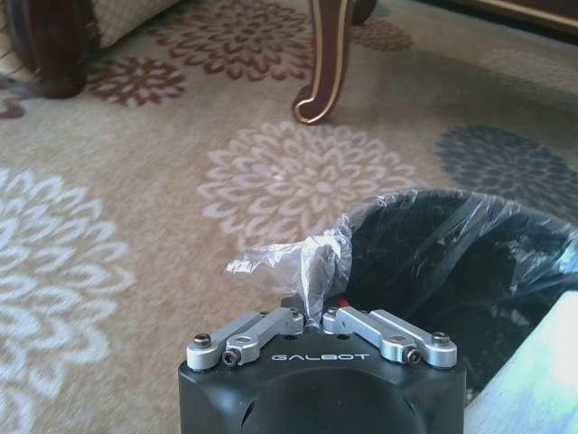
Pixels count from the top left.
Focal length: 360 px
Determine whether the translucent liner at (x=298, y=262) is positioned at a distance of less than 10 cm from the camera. No.
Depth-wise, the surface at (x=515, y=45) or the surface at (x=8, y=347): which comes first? The surface at (x=8, y=347) is in front.
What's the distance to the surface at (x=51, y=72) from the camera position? It's roughly 66.5 cm from the lens.
